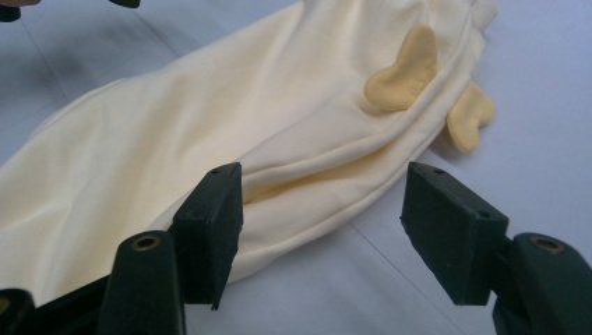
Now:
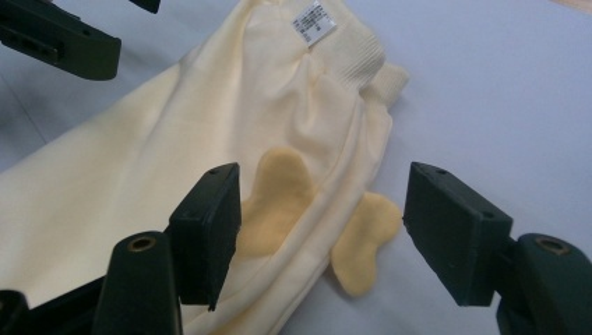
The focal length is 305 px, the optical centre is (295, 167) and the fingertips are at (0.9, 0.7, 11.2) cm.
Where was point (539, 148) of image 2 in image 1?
out of view
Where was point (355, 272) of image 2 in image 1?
[465, 133]
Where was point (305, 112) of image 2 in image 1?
[426, 18]
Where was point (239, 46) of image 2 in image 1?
out of view
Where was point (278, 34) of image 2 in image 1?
out of view
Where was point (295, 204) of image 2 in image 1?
[424, 75]
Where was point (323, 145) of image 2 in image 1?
[444, 38]
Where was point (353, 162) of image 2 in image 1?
[465, 55]
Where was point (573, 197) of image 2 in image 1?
out of view
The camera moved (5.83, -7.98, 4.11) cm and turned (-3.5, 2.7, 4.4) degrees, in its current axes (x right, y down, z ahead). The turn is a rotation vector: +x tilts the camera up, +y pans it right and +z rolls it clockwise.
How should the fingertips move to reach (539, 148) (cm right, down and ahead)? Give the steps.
In image 1: out of view, so can't triangulate
Depth by eye ≈ 15.8 cm
Right of the camera ≈ 12.8 cm
Down from the camera ≈ -1.0 cm
Offset = (right, down, depth) − fingertips = (12.8, -1.0, 15.8) − (0.9, 0.7, 11.2) = (11.9, -1.7, 4.6) cm
Between the fingers? no
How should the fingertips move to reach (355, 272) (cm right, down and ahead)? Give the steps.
In image 1: (465, 133)
Lens distortion: small
With the camera's turn undone = (465, 133) rotated by (3.5, -2.7, -4.4) degrees = (444, 103)
Disparity in y = 103 − 272 = -169 px
Pixels from centre = 103 − 167 = -64 px
Depth = (focal length × move down − pixels from centre × move ahead) ÷ disparity = (305 × (-7.98) − (-64) × 4.11) ÷ (-169) = (-2433.9 − (-263.04)) ÷ (-169) = -2170.86 ÷ (-169) = 12.8 cm
Right of the camera = (x − centre x) × depth ÷ focal length = (355 − 295) × 12.8 ÷ 305 = 2.5 cm
Down from the camera = (y − centre y) × depth ÷ focal length = (272 − 167) × 12.8 ÷ 305 = 4.4 cm
Offset = (right, down, depth) − fingertips = (2.5, 4.4, 12.8) − (0.9, 0.7, 11.2) = (1.6, 3.7, 1.6) cm
Between the fingers? no
